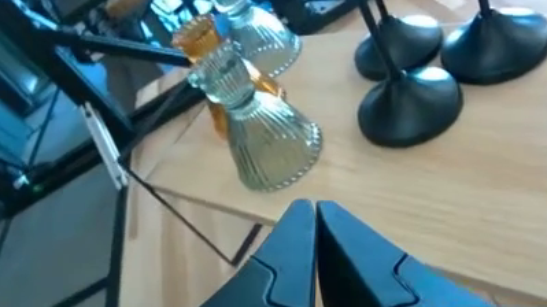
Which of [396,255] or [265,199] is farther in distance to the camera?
[265,199]

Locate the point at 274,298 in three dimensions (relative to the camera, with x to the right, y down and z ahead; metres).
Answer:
(0.000, 0.020, 0.063)

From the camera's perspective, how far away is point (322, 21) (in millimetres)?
736

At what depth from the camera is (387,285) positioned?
6.6 cm

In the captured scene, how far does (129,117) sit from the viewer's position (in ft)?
2.694

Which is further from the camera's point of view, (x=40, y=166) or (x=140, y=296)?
(x=40, y=166)

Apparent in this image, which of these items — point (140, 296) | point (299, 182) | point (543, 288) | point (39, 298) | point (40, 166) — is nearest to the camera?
point (543, 288)

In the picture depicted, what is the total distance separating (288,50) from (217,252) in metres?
0.243

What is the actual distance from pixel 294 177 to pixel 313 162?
1.7 cm

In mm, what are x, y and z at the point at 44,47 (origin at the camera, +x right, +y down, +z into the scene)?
(-343, -159, 668)

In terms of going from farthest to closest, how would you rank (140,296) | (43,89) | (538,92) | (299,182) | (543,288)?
(43,89) > (140,296) > (299,182) > (538,92) > (543,288)

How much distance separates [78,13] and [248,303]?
191.4 centimetres

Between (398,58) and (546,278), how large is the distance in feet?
0.602

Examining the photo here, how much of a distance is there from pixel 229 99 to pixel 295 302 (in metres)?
0.235

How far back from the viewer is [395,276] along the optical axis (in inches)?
2.73

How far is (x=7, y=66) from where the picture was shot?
3.618 meters

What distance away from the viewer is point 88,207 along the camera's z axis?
2.488m

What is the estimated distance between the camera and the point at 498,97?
0.879 feet

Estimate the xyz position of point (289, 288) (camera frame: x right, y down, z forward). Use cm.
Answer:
(0.2, 2.0, 6.5)

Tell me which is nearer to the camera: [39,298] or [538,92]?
[538,92]

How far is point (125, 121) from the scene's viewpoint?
2.557 ft

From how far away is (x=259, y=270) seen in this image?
71mm

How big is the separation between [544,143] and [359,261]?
20.6 centimetres
